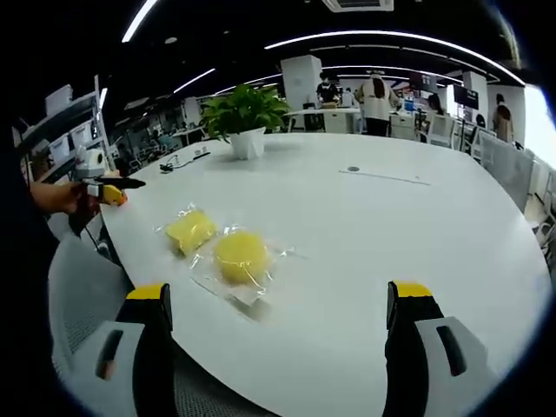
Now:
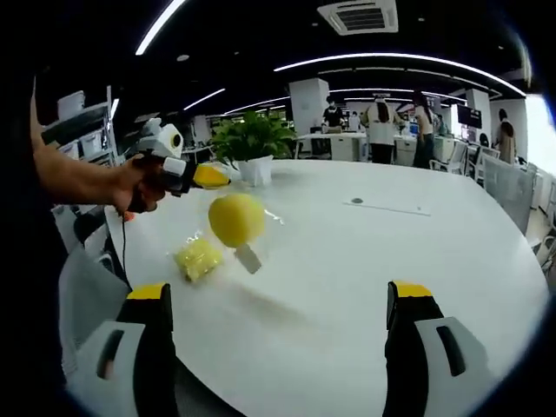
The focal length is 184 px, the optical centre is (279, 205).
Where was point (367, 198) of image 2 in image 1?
[362, 166]
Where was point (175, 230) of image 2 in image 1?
[168, 207]
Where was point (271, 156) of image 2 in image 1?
[264, 129]
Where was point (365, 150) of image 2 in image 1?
[359, 125]
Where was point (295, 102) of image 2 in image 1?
[287, 78]
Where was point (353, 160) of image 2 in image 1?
[347, 133]
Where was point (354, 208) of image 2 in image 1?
[350, 176]
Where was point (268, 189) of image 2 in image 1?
[262, 161]
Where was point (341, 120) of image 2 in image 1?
[335, 96]
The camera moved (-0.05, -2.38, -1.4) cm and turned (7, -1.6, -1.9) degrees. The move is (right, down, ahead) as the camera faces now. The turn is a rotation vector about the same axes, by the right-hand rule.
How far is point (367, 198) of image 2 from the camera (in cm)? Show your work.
In image 1: (362, 166)
Lens distortion: too large to triangulate
Estimated depth ~ 56.0 cm
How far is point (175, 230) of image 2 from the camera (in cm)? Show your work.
In image 1: (168, 207)
Lens distortion: too large to triangulate
Estimated depth ~ 52.4 cm
